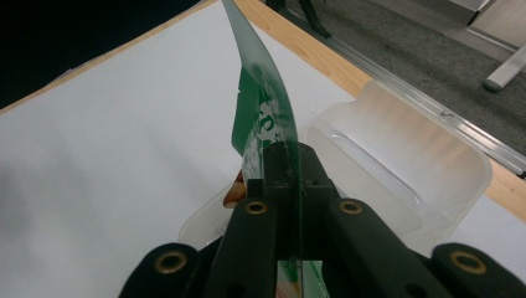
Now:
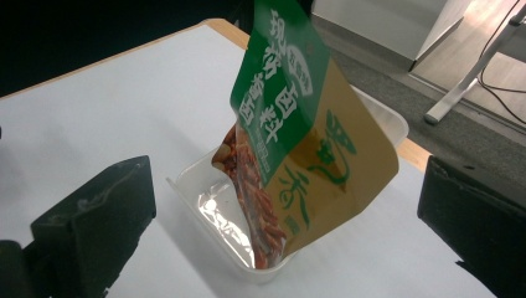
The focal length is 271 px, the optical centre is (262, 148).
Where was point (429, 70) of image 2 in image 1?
[495, 22]
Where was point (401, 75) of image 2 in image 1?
[457, 30]
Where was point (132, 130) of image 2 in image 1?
[137, 148]
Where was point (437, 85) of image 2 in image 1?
[503, 40]
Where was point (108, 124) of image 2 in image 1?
[112, 140]
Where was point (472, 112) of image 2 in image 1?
out of view
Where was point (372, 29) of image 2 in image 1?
out of view
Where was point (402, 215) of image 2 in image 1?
hidden
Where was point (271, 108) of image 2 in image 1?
hidden
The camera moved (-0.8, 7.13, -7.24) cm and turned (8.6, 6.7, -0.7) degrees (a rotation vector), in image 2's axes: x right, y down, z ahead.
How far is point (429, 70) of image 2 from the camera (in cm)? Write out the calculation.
Same point in image 1: (495, 22)
Lens distortion: small
Without the rotation = (495, 22) rotated by (-8.6, -6.7, 0.7) degrees = (436, 79)
Parallax in y = 79 - 70 = 9 px, too small to triangulate
Depth ≈ 163.7 cm
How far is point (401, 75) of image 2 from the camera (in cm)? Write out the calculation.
Same point in image 1: (457, 30)
Lens distortion: small
Without the rotation = (457, 30) rotated by (-8.6, -6.7, 0.7) degrees = (406, 84)
Parallax in y = 84 - 75 = 9 px, too small to triangulate
Depth ≈ 159.4 cm
